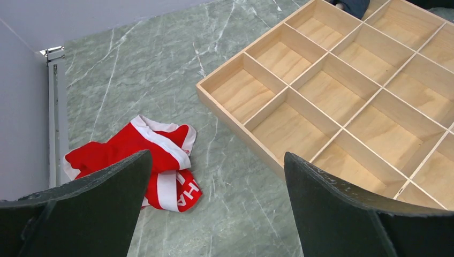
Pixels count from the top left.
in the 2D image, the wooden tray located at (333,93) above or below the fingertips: Above
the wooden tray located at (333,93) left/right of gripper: Right
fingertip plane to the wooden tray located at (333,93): 25.1cm
